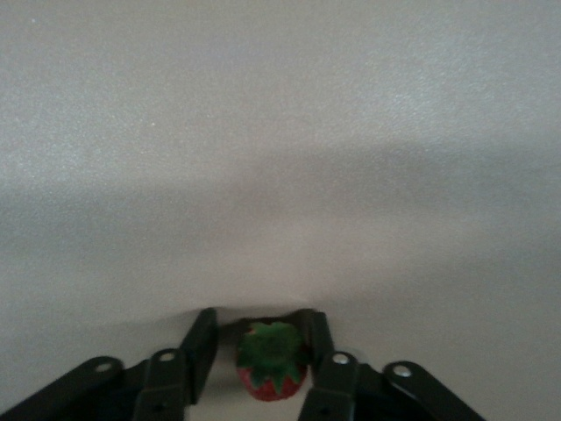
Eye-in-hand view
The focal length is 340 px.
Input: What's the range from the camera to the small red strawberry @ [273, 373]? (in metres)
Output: Approx. 0.132 metres.
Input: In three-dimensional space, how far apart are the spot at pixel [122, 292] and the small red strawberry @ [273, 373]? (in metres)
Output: Approx. 0.074 metres.
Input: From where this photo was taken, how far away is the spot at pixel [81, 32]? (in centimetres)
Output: Approx. 13.2 centimetres.
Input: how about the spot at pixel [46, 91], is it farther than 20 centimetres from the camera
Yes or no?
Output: No.
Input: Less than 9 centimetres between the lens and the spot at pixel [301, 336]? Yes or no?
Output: No.
